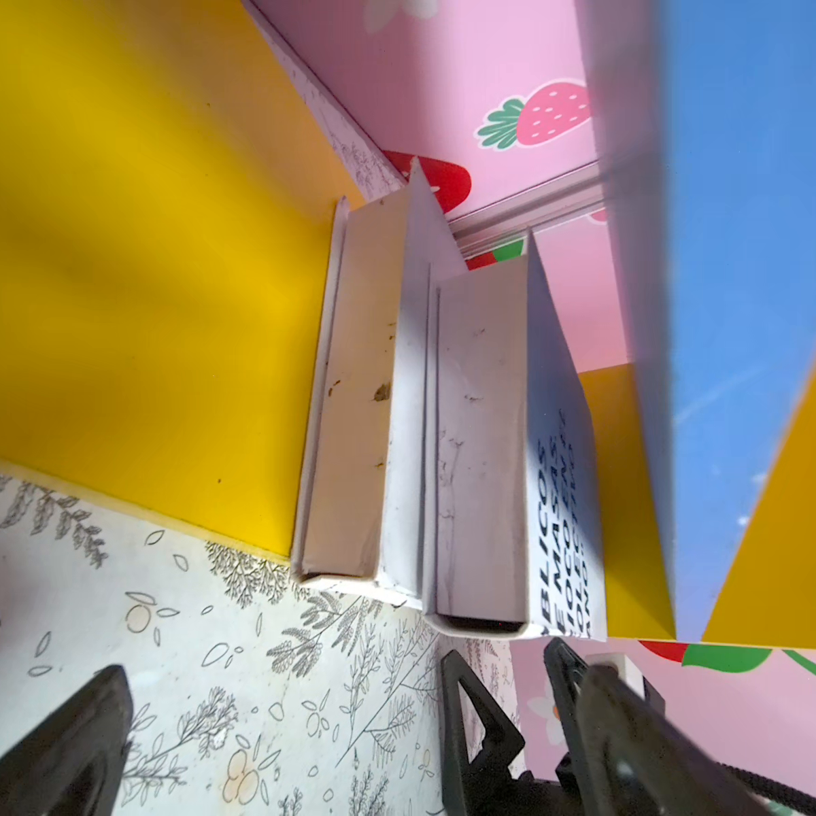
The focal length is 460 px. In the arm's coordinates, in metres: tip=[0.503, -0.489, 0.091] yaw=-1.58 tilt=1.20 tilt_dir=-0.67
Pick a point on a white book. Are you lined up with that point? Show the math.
White book: pixel (515, 500)
Where the gripper would land, going straight down: (140, 675)
Gap right in the picture ≈ 0.080 m
Gap up in the picture ≈ 0.050 m
Picture right, in the arm's axes = (cos(yaw), sin(yaw)) = (cos(-1.58), sin(-1.58)) = (-0.009, -1.000)
Picture up, in the arm's axes = (-sin(yaw), cos(yaw)) = (1.000, -0.009)
Move = gap right * picture right + gap up * picture up = 0.080 * (-0.009, -1.000) + 0.050 * (1.000, -0.009) = (0.049, -0.080) m
Target = tip + move = (0.503, -0.489) + (0.049, -0.080) = (0.552, -0.569) m
Length of the move = sqrt(0.049^2 + (-0.080)^2) = 0.094 m
Lined up (within 0.02 m)? 0.094 >= 0.02, so no
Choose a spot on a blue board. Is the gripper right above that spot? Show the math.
Blue board: pixel (755, 245)
Where the gripper would land, going straight down: (140, 675)
Gap right in the picture ≈ -0.050 m, ignoring height (the point only appears right of the landing spot because of the viewpoint)
Gap up in the picture ≈ 0.038 m
Picture right, in the arm's axes = (cos(yaw), sin(yaw)) = (cos(-1.58), sin(-1.58)) = (-0.009, -1.000)
Picture up, in the arm's axes = (-sin(yaw), cos(yaw)) = (1.000, -0.009)
Move = gap right * picture right + gap up * picture up = -0.050 * (-0.009, -1.000) + 0.038 * (1.000, -0.009) = (0.038, 0.050) m
Target = tip + move = (0.503, -0.489) + (0.038, 0.050) = (0.541, -0.439) m
Length of the move = sqrt(0.038^2 + 0.050^2) = 0.063 m
Lined up (within 0.02 m)? 0.063 >= 0.02, so no
